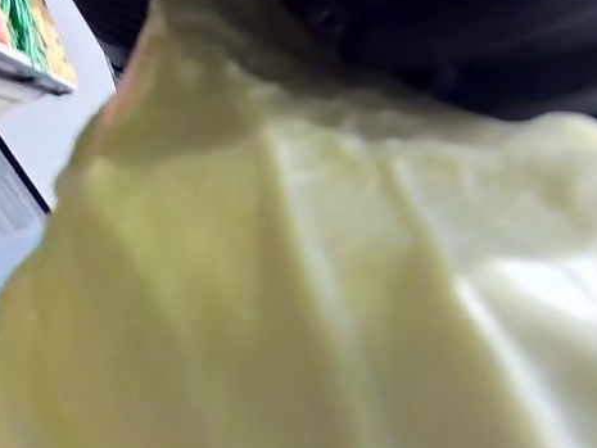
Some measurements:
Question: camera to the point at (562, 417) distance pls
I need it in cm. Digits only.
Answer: 7

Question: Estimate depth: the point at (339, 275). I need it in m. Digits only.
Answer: 0.08

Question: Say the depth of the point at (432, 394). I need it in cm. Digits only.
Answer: 7

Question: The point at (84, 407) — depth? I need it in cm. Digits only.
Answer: 9

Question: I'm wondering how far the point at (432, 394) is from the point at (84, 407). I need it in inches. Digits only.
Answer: 3

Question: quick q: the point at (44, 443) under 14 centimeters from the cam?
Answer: yes

